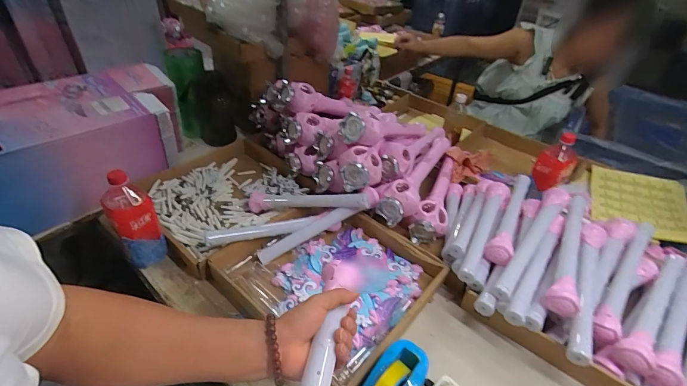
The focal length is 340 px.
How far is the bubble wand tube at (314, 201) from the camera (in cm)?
82.7
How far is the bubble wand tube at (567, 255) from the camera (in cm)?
67.7
